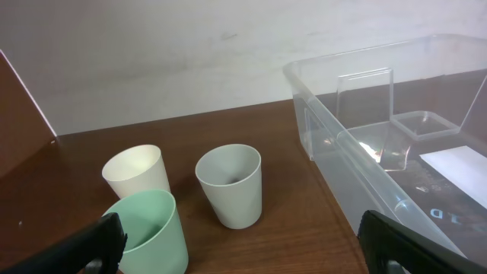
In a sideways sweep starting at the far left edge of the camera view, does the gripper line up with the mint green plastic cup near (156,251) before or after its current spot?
before
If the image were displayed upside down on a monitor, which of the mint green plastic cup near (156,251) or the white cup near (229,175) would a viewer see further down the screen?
the white cup
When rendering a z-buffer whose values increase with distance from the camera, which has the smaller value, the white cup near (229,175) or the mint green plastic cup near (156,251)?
the mint green plastic cup
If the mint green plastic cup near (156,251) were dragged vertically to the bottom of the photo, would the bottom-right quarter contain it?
no
